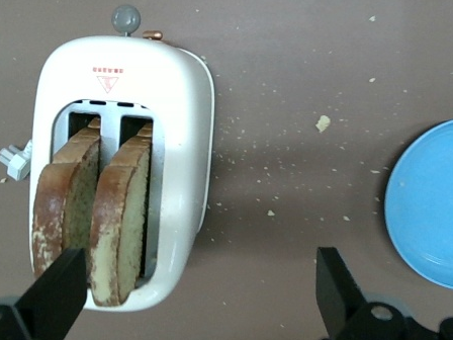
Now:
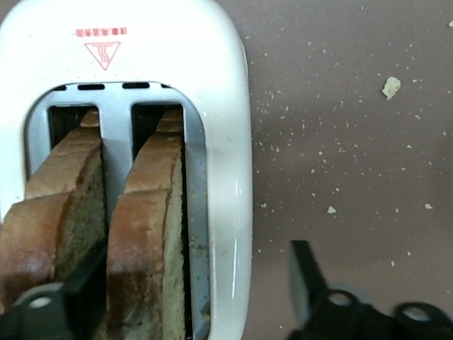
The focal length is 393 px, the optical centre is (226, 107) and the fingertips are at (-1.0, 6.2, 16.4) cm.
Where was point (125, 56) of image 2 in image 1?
[121, 86]
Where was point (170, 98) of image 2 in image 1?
[146, 115]
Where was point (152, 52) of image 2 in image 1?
[137, 85]
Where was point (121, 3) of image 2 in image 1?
[122, 54]
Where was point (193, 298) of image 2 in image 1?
[147, 246]
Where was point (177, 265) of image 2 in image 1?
[138, 220]
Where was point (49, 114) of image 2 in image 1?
[69, 117]
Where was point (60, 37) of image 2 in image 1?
[82, 70]
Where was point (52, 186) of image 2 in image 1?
[68, 158]
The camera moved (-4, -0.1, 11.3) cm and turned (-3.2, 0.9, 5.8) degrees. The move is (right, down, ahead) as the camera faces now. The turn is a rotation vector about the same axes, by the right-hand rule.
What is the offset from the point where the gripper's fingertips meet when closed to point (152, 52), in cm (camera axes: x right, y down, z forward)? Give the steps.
Same point in image 1: (137, 85)
Lens distortion: small
Without the rotation = (137, 85) rotated by (3.2, -0.9, -5.8) degrees = (127, 72)
Disparity in x = 127 − 152 = -25 px
Pixels from centre = 127 − 226 = -99 px
Depth = (focal length × move right − pixels from centre × move ahead) ÷ disparity = (393 × (-4) − (-99) × 11.3) ÷ (-25) = (-1572 − (-1118.7)) ÷ (-25) = -453.3 ÷ (-25) = 18.1 cm
Right of the camera = (x − centre x) × depth ÷ focal length = (152 − 226) × 18.1 ÷ 393 = -3.4 cm
Down from the camera = (y − centre y) × depth ÷ focal length = (52 − 107) × 18.1 ÷ 393 = -2.5 cm
From the fingertips = (right, down, depth) − fingertips = (-3.4, -2.5, 18.1) − (-1.0, 6.2, 16.4) = (-2.4, -8.7, 1.7) cm
Between the fingers? no
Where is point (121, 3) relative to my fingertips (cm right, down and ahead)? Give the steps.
Same point in image 1: (122, 54)
Lens distortion: small
Without the rotation = (122, 54) rotated by (3.2, -0.9, -5.8) degrees = (108, 42)
Disparity in y = 42 − 3 = 39 px
Pixels from centre = 42 − 107 = -65 px
Depth = (focal length × move down − pixels from centre × move ahead) ÷ disparity = (393 × (-0.1) − (-65) × 11.3) ÷ 39 = (-39.3 − (-734.5)) ÷ 39 = 695.2 ÷ 39 = 17.8 cm
Right of the camera = (x − centre x) × depth ÷ focal length = (121 − 226) × 17.8 ÷ 393 = -4.8 cm
Down from the camera = (y − centre y) × depth ÷ focal length = (3 − 107) × 17.8 ÷ 393 = -4.7 cm
From the fingertips = (right, down, depth) − fingertips = (-4.8, -4.7, 17.8) − (-1.0, 6.2, 16.4) = (-3.8, -10.9, 1.4) cm
Between the fingers? no
